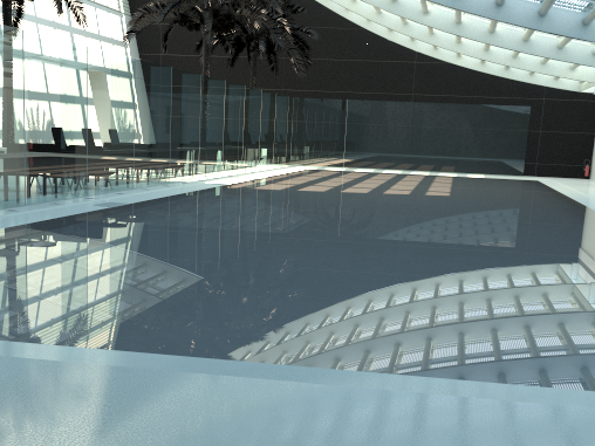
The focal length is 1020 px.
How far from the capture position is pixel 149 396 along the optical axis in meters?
5.04

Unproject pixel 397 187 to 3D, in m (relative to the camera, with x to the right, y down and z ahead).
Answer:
(2.74, -0.91, 28.98)

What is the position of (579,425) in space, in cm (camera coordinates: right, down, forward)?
(137, 98, 494)

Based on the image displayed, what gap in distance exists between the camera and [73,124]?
18394mm

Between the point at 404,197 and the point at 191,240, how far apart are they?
12328 mm

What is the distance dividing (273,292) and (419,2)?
22706 millimetres

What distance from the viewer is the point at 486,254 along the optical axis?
12.9 m

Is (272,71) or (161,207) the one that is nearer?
(161,207)

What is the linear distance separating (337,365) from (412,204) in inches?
635

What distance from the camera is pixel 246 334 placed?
7.02 meters

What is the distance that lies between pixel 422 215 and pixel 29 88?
716 cm

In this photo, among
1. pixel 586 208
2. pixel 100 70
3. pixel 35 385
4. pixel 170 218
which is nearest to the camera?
pixel 35 385

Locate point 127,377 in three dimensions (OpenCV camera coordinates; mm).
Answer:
(-915, 820, 5409)

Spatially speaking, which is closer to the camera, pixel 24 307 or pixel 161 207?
pixel 24 307

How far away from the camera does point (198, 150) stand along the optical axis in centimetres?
2747

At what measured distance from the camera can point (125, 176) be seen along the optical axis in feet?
70.4

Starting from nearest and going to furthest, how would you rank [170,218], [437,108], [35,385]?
[35,385] → [170,218] → [437,108]

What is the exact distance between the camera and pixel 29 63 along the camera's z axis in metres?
16.5

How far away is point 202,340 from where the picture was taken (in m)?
6.74

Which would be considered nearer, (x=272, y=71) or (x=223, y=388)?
(x=223, y=388)

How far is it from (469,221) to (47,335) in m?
12.3

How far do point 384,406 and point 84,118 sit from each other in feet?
48.6

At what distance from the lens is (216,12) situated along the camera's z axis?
105ft
